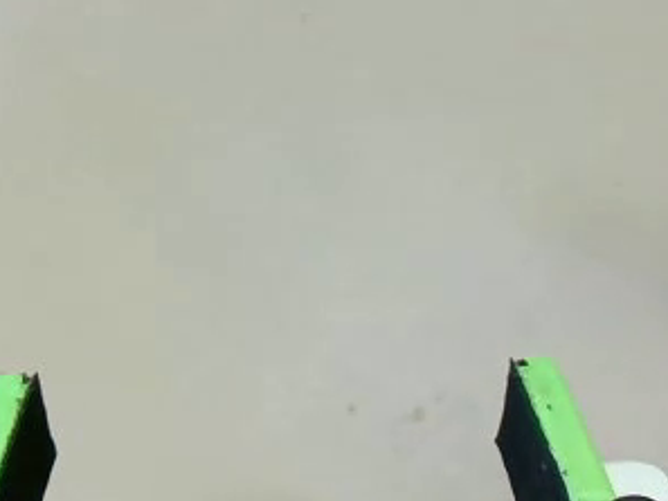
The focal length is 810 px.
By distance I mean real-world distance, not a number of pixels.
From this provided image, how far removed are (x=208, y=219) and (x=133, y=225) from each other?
0.121ft

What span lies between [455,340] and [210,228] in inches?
4.71

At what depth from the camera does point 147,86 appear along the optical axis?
1.294 ft

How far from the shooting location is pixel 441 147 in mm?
352

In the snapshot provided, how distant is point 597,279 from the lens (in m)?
0.320

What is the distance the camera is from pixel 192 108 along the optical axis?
15.16 inches

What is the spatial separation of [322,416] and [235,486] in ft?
0.151

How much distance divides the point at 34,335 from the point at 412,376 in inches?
6.90

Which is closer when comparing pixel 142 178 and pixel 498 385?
pixel 498 385

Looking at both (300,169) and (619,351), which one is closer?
(619,351)

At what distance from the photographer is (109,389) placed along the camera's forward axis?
1.143 ft

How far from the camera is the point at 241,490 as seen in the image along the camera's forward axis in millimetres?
323

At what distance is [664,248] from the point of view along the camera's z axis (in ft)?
1.041

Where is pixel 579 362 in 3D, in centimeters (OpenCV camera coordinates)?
(9.7, 4.5, 31.2)

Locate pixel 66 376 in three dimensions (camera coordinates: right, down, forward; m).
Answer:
(-0.120, 0.059, 0.354)

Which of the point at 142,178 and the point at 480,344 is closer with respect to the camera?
the point at 480,344

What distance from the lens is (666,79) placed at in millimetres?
339

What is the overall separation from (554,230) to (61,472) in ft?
0.772

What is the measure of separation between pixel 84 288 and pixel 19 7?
0.183 metres

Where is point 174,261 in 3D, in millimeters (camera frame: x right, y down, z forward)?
(-71, 5, 362)

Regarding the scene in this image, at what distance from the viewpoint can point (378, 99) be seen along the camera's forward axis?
0.365 metres
